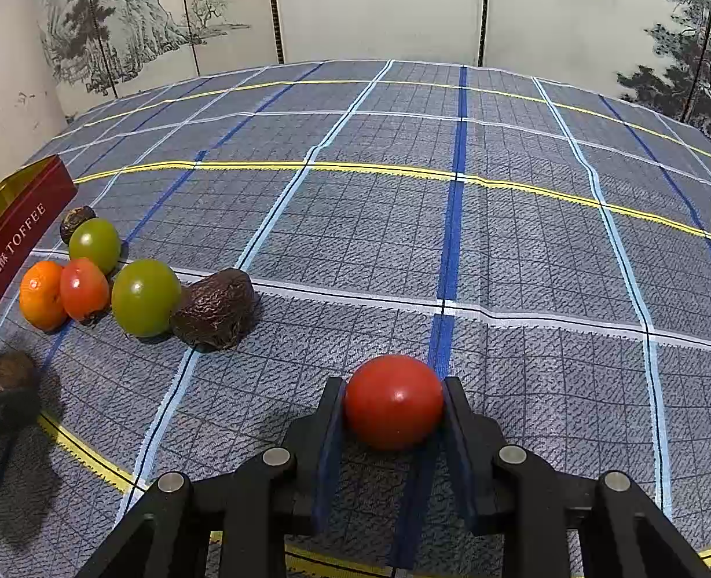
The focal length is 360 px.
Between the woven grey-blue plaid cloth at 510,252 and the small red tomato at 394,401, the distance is 11.1 cm.
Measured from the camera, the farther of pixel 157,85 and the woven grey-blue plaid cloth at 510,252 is pixel 157,85.
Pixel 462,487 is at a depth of 7.3 cm.
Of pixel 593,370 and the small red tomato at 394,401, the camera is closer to the small red tomato at 394,401.
